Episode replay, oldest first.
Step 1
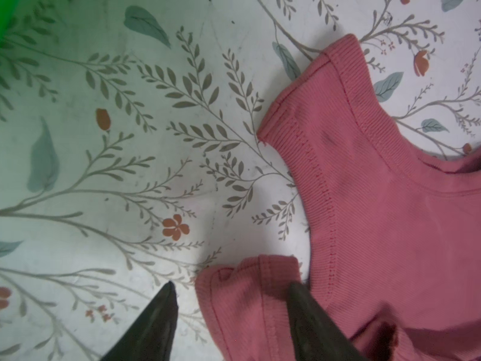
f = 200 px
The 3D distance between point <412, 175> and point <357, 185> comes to 50mm.
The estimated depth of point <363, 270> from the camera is 157mm.
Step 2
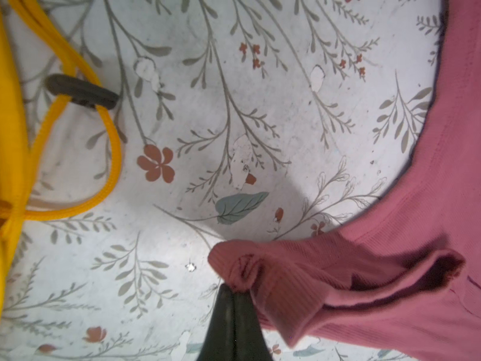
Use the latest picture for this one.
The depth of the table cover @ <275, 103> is 106mm.
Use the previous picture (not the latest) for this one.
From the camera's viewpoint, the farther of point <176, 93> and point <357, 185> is point <357, 185>.
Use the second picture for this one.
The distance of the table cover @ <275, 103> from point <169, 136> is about 56mm.
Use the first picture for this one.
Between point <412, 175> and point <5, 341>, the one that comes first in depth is point <5, 341>.
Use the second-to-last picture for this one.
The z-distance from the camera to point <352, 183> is 143mm.
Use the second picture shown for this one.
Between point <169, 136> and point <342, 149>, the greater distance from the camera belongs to point <342, 149>.
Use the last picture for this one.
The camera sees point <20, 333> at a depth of 105mm.
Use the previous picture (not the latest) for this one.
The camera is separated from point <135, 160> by 104mm.
